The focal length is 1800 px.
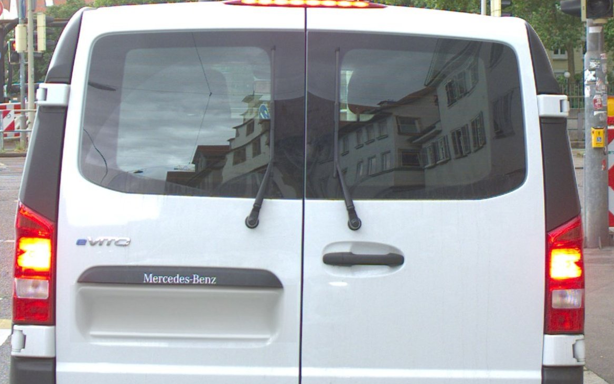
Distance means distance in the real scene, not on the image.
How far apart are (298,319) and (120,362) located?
21.6 inches

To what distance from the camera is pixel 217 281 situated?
17.8 feet

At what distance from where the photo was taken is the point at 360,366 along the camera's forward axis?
18.0 ft

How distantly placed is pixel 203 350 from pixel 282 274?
33 cm

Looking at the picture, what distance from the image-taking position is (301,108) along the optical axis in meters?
5.51

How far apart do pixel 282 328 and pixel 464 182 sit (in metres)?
0.71

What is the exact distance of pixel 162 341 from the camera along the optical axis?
5.42 m

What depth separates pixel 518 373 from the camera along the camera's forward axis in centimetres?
554

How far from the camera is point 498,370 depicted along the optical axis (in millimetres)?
5482

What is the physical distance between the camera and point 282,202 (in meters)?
5.45

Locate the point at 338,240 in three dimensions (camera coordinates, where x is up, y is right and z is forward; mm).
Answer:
(-145, 95, 5438)

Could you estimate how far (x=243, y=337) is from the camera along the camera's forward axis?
5.42 m

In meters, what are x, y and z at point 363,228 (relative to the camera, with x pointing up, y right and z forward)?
(-0.11, 0.17, 5.40)

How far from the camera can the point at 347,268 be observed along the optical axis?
18.0ft

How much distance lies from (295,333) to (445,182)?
2.12 feet

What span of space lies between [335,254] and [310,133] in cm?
38

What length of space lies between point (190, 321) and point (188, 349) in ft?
0.29

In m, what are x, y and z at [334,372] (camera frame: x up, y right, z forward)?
(-0.55, 0.08, 5.50)
